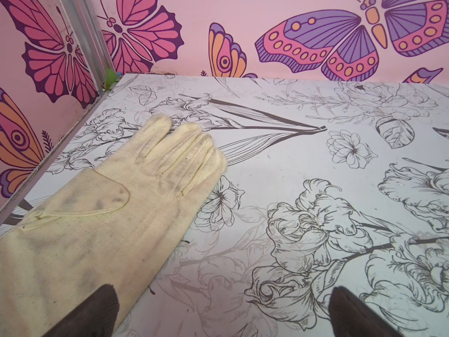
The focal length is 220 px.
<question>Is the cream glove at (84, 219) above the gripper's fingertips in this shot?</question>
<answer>yes</answer>
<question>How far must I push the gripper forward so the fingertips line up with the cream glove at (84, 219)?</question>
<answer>10.0 cm</answer>
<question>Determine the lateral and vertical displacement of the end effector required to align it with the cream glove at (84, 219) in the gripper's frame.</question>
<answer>left by 12.8 cm / down by 3.7 cm</answer>
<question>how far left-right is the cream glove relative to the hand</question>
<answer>left by 12.8 cm</answer>
